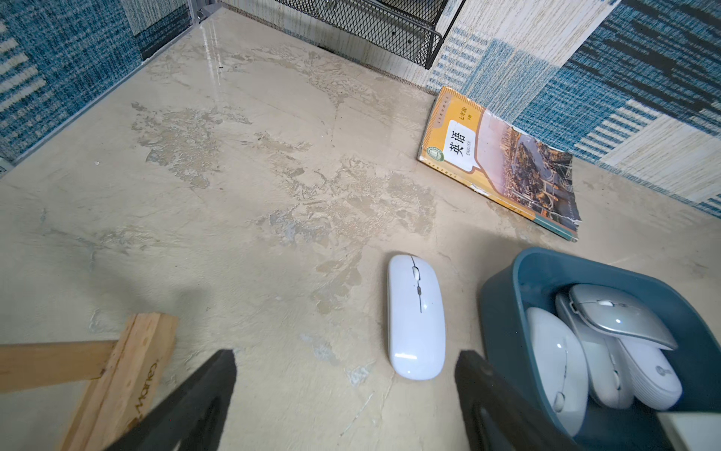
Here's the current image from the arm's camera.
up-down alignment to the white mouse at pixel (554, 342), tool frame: 12.7 centimeters down
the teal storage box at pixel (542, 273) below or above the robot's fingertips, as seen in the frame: Above
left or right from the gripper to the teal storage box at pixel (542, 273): Right
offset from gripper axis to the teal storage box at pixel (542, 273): 22.0 centimeters to the right / 9.3 centimeters down
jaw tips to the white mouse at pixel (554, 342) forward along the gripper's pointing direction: 10.9 centimeters
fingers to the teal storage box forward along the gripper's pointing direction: 16.6 centimeters
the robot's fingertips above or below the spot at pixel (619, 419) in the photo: Above
